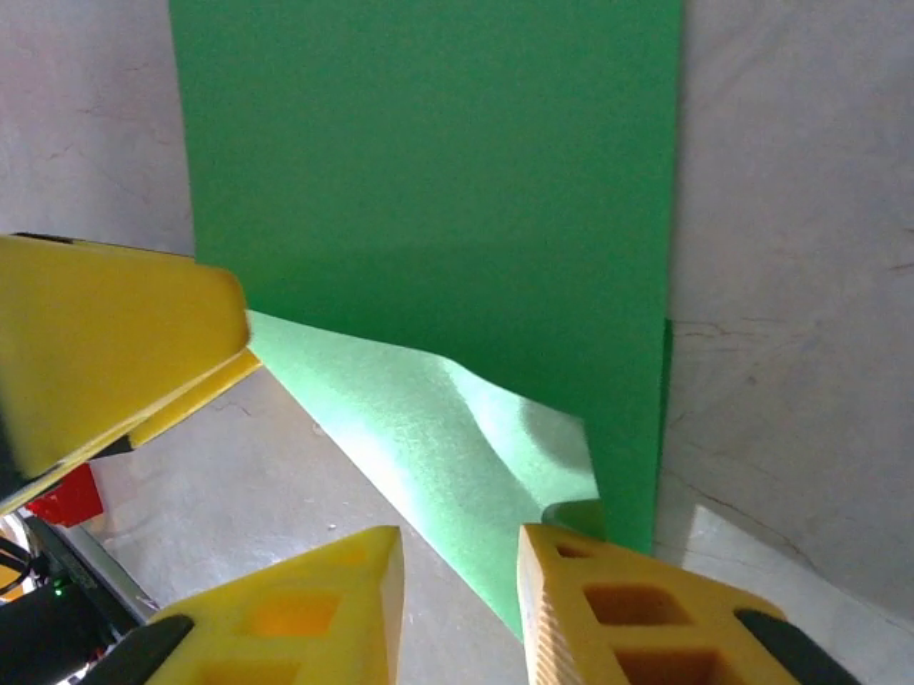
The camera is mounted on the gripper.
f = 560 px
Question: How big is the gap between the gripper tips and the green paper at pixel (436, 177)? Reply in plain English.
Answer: The distance from the fingertips to the green paper at pixel (436, 177) is 7.3 centimetres.

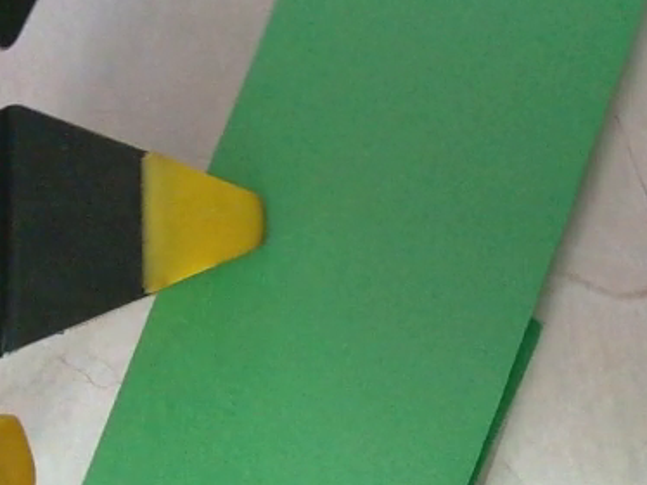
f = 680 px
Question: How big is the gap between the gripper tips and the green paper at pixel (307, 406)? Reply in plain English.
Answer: The distance from the fingertips to the green paper at pixel (307, 406) is 11.3 centimetres.

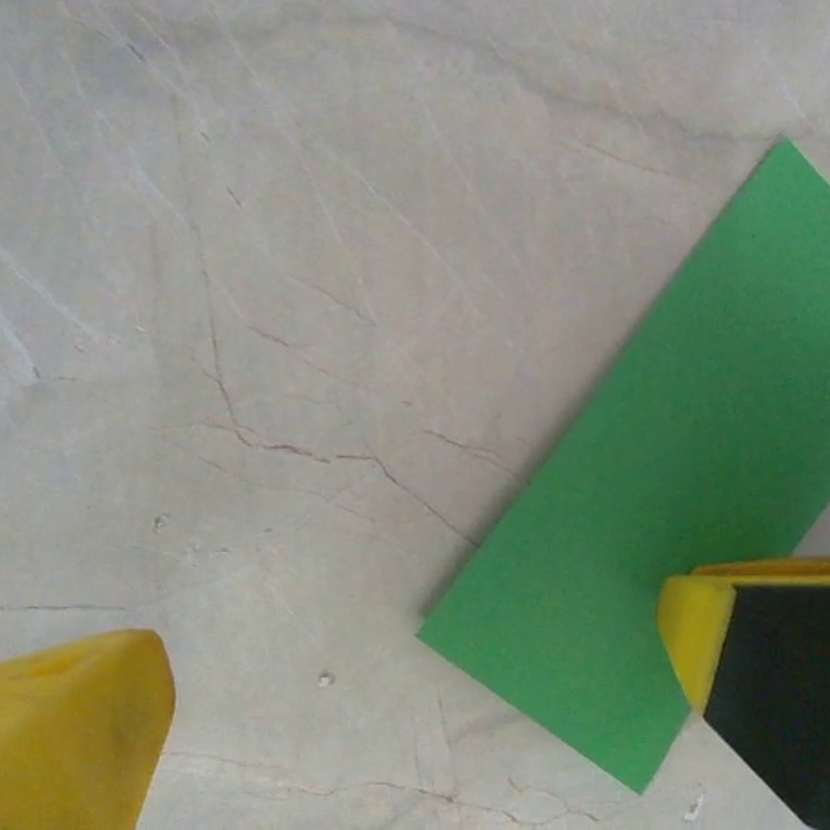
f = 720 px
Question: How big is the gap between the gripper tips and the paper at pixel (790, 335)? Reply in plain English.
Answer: The distance from the fingertips to the paper is 19.1 centimetres.

